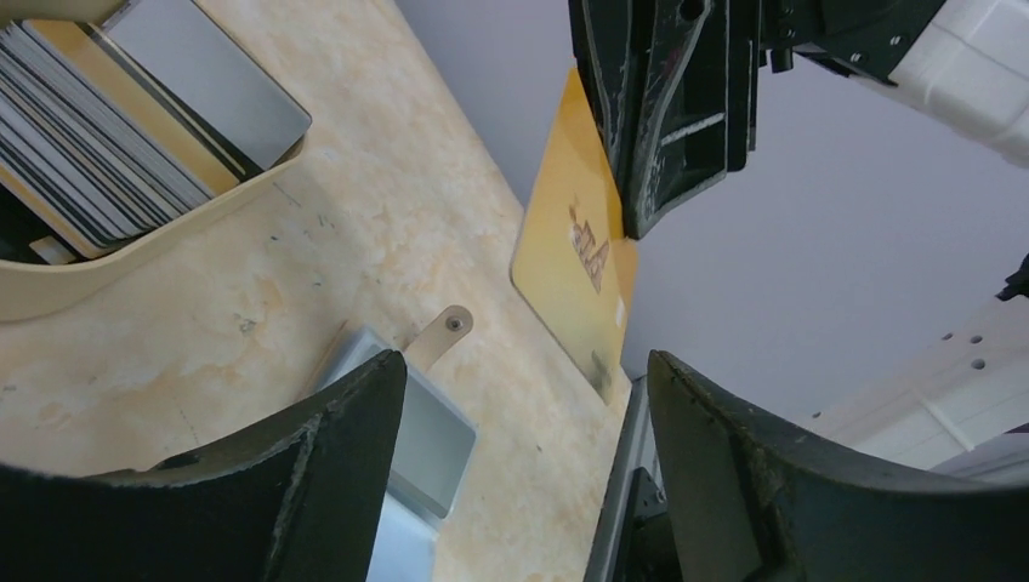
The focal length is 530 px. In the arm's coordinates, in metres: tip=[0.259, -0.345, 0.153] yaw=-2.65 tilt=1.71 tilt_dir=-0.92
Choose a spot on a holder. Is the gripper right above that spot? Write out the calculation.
Holder: at (73, 291)
Where the gripper would land: (522, 359)
Gap right in the picture ≈ -0.097 m
Gap up in the picture ≈ 0.031 m
Picture right, in the arm's axes = (cos(yaw), sin(yaw)) = (cos(-2.65), sin(-2.65)) = (-0.882, -0.472)
Picture up, in the arm's axes = (-sin(yaw), cos(yaw)) = (0.472, -0.882)
Move = gap right × picture right + gap up × picture up = -0.097 × (-0.882, -0.472) + 0.031 × (0.472, -0.882) = (0.100, 0.018) m
Target = tip + move = (0.259, -0.345) + (0.100, 0.018) = (0.359, -0.327) m
Length of the move = √(0.100² + 0.018²) = 0.102 m
Lined up (within 0.02 m)? 0.102 ≥ 0.02, so no
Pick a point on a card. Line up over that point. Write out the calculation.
Card: at (570, 243)
Where the gripper would land: (522, 359)
Gap right in the picture ≈ -0.020 m, ignoring height (the point only appears right of the landing spot because of the viewpoint)
Gap up in the picture ≈ 0.004 m
Picture right, in the arm's axes = (cos(yaw), sin(yaw)) = (cos(-2.65), sin(-2.65)) = (-0.882, -0.472)
Picture up, in the arm's axes = (-sin(yaw), cos(yaw)) = (0.472, -0.882)
Move = gap right × picture right + gap up × picture up = -0.020 × (-0.882, -0.472) + 0.004 × (0.472, -0.882) = (0.020, 0.006) m
Target = tip + move = (0.259, -0.345) + (0.020, 0.006) = (0.279, -0.339) m
Length of the move = √(0.020² + 0.006²) = 0.021 m
Lined up before the move (within 0.02 m)? 0.021 ≥ 0.02, so no
